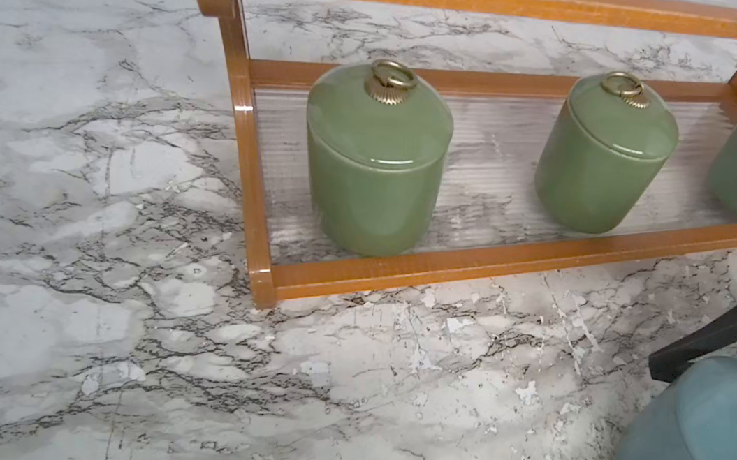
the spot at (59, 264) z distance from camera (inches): 11.7
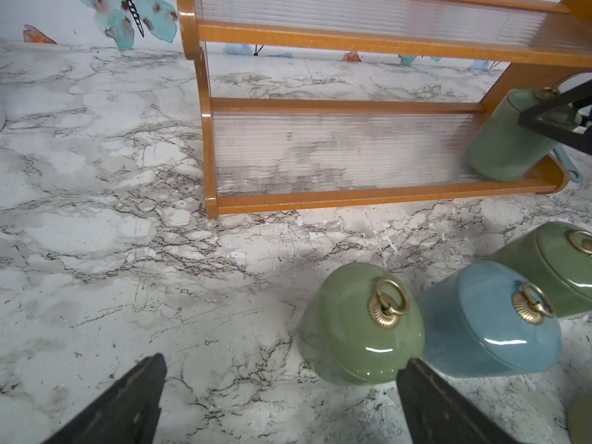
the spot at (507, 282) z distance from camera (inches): 7.7
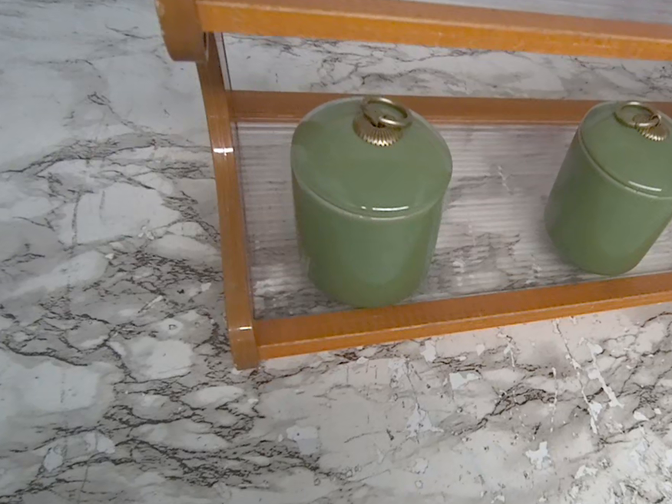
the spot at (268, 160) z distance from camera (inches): 14.5
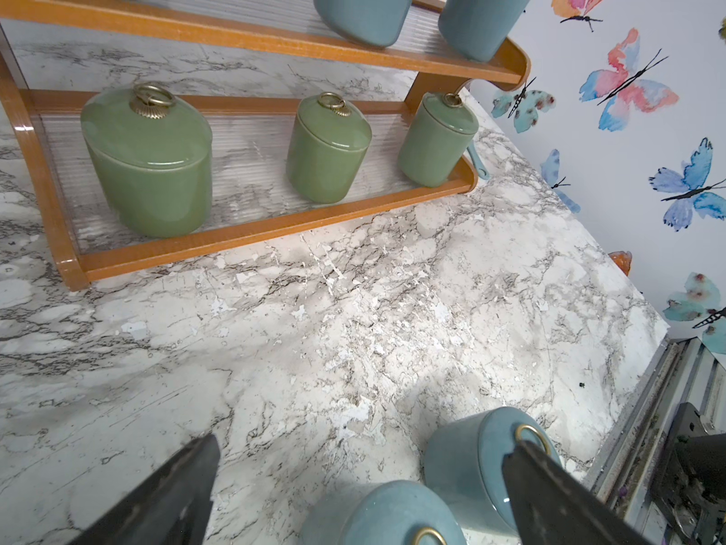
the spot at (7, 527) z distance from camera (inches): 6.1
